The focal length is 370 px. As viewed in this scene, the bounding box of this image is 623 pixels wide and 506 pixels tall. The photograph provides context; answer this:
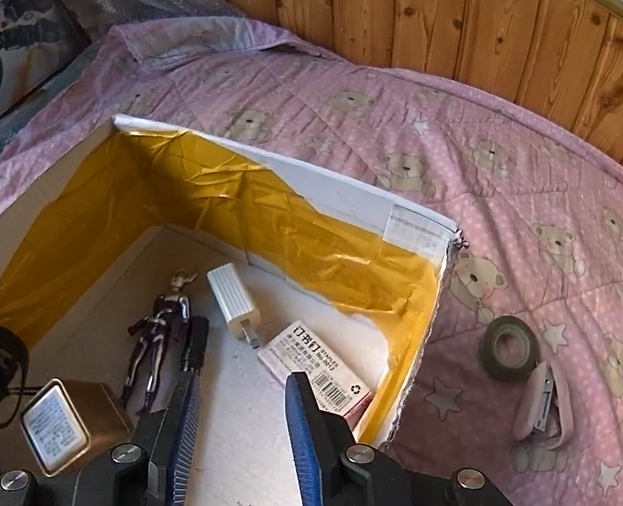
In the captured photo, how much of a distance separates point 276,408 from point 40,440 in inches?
5.86

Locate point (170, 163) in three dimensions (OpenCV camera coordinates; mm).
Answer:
(-89, -60, 226)

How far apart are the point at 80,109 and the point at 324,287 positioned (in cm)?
45.8

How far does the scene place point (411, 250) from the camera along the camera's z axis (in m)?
0.181

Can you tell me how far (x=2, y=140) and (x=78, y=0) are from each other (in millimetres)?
309

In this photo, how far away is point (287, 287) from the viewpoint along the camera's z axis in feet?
0.895

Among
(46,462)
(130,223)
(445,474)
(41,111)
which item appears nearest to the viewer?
(46,462)

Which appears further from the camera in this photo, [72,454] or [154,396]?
[154,396]

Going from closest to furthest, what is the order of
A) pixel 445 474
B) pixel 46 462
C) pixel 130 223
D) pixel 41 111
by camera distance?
pixel 46 462 → pixel 445 474 → pixel 130 223 → pixel 41 111

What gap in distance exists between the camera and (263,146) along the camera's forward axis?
1.231ft

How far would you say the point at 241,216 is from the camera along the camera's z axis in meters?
0.238

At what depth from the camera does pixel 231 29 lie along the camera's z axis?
492 mm

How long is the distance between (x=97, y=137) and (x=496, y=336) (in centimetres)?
31.3

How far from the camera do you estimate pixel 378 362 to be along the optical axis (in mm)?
237

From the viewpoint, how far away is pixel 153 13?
48.7 cm

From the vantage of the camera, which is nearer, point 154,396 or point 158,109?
point 154,396

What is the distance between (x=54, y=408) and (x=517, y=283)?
348mm

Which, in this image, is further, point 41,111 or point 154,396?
point 41,111

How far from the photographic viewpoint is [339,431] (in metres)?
0.089

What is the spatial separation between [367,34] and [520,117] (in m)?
0.238

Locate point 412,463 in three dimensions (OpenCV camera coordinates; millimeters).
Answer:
(70, 129, 204)

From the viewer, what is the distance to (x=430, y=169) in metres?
0.361

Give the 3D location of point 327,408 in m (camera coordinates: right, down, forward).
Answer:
(0.012, 0.091, 0.209)
